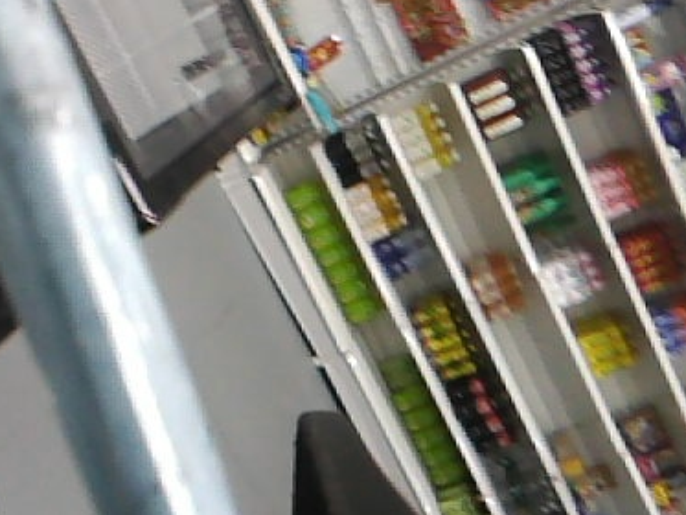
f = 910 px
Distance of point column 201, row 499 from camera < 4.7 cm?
Nope.
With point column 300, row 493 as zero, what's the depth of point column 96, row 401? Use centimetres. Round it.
-4
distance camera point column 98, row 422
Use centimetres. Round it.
7
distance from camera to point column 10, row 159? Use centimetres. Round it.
6
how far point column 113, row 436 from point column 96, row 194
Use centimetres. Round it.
2
